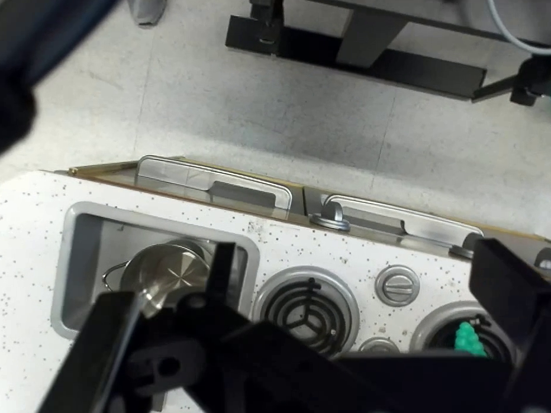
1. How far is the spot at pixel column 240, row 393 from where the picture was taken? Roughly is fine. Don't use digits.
ninety-seven millimetres
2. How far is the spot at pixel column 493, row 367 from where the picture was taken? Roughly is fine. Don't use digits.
ninety-two millimetres
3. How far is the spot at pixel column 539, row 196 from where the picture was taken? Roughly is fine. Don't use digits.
one thousand seventy-two millimetres
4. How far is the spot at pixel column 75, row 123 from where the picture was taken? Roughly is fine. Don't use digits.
one thousand one hundred forty-two millimetres
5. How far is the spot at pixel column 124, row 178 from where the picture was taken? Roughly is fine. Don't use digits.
six hundred three millimetres
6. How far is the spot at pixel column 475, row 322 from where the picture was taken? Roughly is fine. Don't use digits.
five hundred twenty-six millimetres
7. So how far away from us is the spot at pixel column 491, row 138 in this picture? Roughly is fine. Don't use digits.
one thousand seventy millimetres
